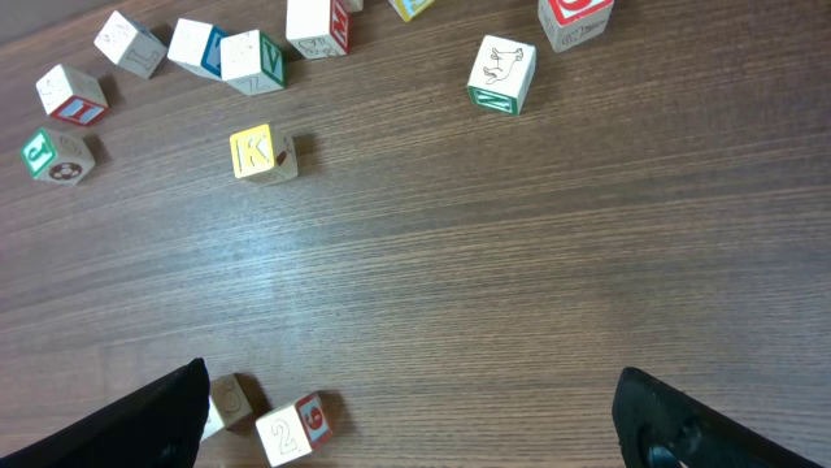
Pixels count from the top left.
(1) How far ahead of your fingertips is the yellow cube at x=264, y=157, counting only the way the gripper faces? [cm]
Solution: 18.9 centimeters.
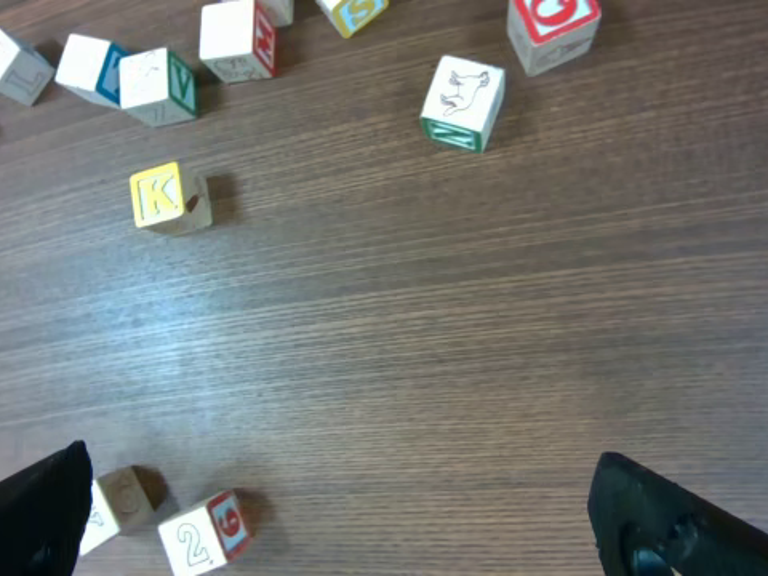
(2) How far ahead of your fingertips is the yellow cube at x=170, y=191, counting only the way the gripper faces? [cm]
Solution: 19.3 centimeters.
